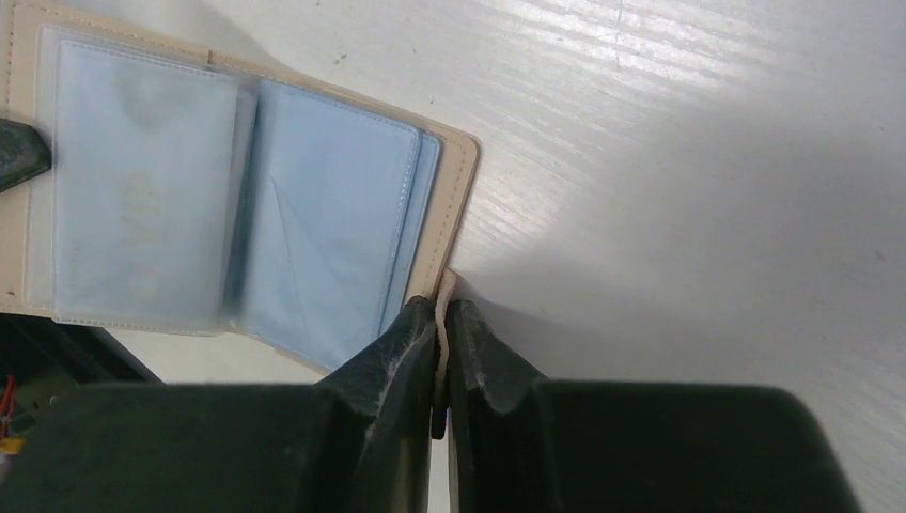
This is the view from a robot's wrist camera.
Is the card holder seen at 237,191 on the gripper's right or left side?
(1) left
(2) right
(1) left
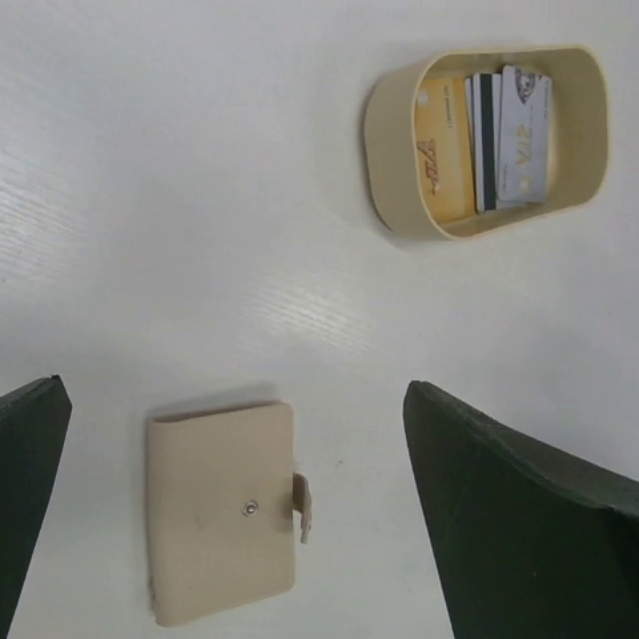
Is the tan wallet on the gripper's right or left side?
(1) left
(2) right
(1) left
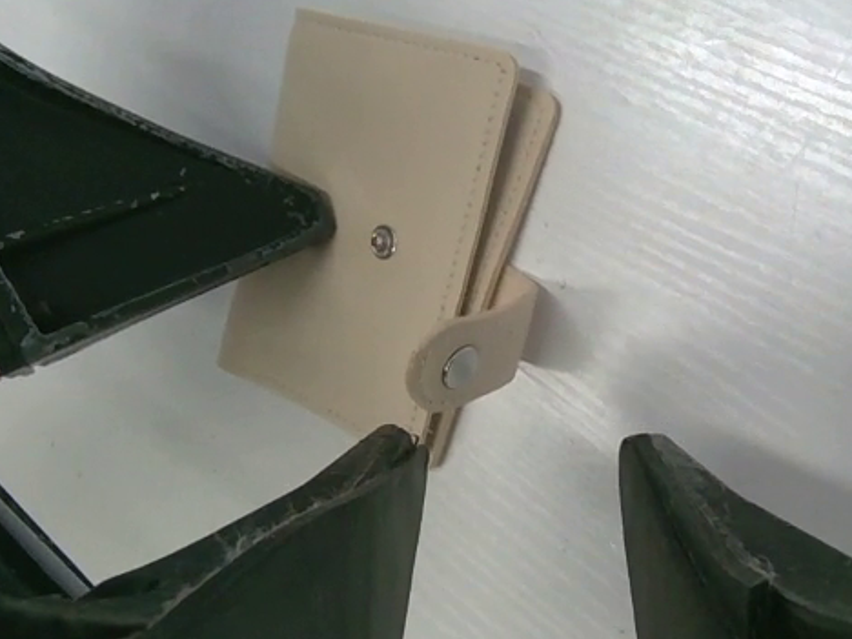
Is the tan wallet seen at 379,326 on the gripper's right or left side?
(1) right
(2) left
(2) left
